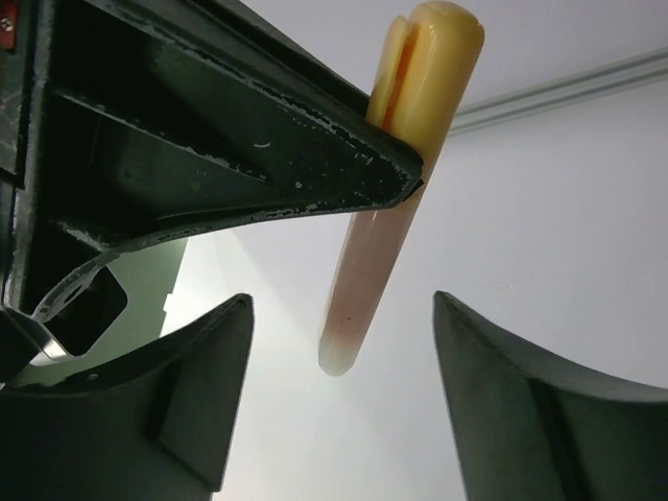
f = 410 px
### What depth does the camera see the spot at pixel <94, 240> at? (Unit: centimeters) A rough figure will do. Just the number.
11

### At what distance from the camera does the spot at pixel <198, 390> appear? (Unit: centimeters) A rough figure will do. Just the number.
10

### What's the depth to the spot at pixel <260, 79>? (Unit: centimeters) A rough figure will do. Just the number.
8

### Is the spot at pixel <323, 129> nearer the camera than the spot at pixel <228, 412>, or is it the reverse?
spot at pixel <323, 129>

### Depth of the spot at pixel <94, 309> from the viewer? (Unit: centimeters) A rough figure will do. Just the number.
18

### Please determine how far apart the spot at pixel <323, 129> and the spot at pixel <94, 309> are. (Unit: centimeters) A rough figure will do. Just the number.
15

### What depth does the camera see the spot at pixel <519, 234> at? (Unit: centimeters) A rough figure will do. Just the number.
57

